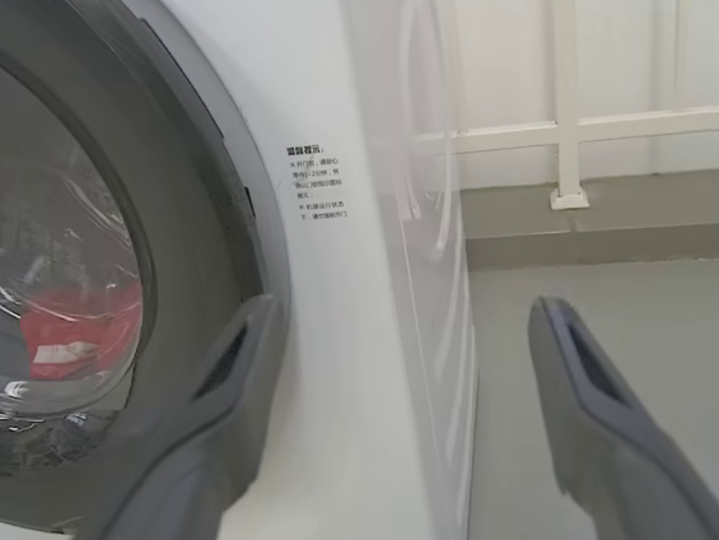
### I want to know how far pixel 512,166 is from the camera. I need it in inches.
It's roughly 56.8 in from the lens.

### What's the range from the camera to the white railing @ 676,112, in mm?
The white railing @ 676,112 sits about 1232 mm away.

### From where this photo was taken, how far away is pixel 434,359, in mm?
Maybe 546 mm.

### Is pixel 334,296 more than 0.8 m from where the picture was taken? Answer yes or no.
No.

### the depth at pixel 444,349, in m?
About 0.617 m.

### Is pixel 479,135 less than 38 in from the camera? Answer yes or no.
No.

